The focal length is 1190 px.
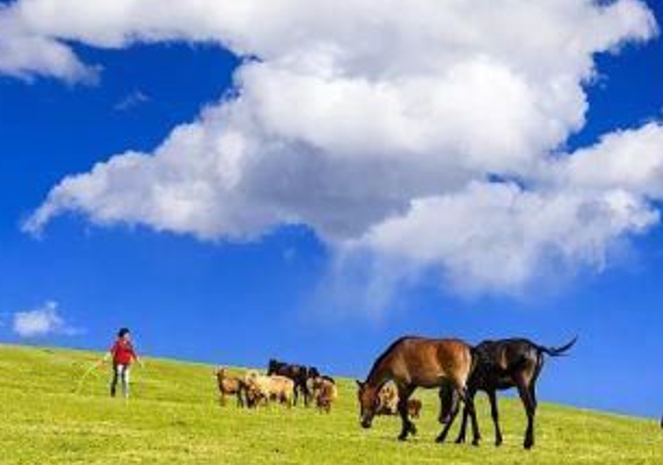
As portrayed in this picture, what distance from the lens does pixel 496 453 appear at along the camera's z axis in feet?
112

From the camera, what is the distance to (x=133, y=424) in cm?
3821

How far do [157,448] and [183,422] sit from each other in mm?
7681

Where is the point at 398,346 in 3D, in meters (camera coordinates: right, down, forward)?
(2.20, 3.72, 38.64)

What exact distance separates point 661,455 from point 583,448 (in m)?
2.50

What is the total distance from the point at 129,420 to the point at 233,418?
14.3 feet

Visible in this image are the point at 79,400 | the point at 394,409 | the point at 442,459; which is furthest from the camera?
the point at 394,409

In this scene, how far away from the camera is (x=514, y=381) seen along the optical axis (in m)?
37.0

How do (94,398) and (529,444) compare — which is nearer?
(529,444)

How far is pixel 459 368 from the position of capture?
3759cm

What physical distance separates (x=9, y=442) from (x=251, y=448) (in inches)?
250

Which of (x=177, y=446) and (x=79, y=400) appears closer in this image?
(x=177, y=446)

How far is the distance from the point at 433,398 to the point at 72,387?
25597mm

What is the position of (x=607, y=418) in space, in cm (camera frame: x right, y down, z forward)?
(1722, 1164, 7313)

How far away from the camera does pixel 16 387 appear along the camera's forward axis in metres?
59.4

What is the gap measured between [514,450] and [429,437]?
19.3ft

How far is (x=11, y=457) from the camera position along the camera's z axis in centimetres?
2977

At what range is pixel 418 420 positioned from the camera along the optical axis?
183 ft

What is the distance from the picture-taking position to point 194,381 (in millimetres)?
76356

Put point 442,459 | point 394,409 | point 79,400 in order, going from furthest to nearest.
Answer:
point 394,409, point 79,400, point 442,459

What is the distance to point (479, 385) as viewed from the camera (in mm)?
37773

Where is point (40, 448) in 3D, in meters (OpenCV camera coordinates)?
(-7.46, 5.59, 31.47)

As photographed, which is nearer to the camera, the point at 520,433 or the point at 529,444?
the point at 529,444
